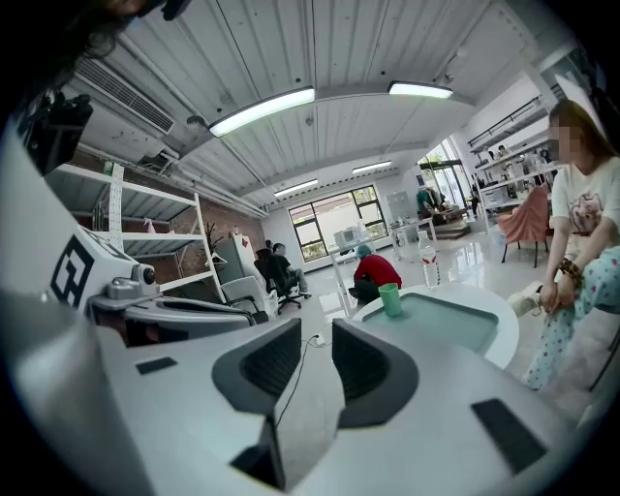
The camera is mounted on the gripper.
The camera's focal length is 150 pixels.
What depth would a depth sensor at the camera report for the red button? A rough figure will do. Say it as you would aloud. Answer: no red button in this image
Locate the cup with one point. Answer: (389,300)
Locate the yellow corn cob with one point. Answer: not visible
